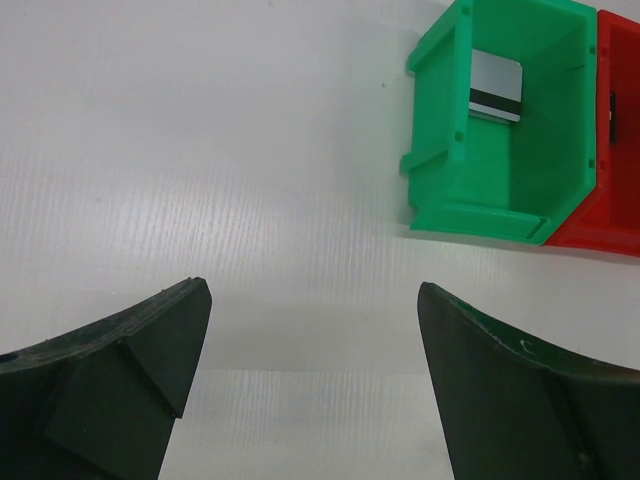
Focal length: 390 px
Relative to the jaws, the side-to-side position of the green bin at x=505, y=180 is 16.5 centimeters to the right.
